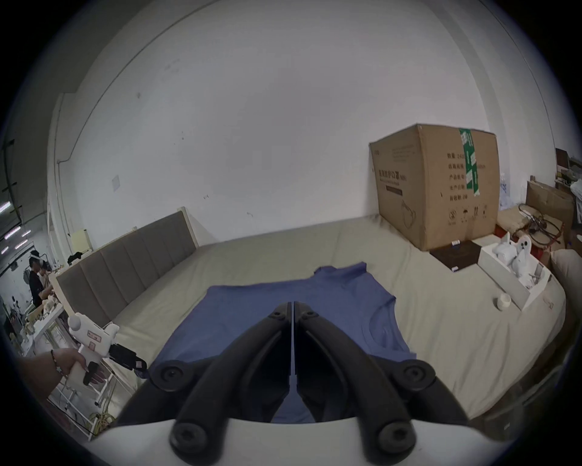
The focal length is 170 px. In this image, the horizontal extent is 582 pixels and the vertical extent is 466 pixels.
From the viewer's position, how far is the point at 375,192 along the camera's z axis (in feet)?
3.56

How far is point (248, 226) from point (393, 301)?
1110 mm

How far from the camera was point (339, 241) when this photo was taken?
2.799ft

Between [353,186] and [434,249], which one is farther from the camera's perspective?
[353,186]

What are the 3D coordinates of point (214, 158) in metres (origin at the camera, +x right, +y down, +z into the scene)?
(-0.577, -0.559, 1.136)

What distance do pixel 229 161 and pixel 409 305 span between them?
50.99 inches

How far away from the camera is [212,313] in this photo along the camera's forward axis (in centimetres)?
51.5

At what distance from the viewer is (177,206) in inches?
51.77

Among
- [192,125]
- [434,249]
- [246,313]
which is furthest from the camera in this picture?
[192,125]

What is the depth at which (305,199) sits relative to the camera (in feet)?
3.83

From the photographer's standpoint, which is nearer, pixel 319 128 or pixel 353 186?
pixel 319 128

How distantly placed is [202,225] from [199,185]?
1.115 feet

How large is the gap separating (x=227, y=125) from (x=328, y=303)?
1.27 meters

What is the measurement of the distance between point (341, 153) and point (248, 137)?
0.64 meters

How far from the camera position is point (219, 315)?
0.50 metres

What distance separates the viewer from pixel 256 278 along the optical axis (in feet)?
2.26

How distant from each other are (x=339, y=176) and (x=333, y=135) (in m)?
0.28

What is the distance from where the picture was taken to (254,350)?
6.1 cm

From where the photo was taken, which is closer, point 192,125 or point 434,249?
point 434,249

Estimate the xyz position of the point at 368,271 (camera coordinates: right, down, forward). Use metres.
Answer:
(0.272, 0.132, 0.555)

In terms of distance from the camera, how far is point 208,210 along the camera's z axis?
1.29 metres

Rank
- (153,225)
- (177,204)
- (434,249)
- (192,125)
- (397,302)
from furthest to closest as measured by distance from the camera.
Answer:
(177,204) > (192,125) > (153,225) > (434,249) > (397,302)

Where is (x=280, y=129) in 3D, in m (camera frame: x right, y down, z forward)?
(-0.071, -0.695, 1.018)
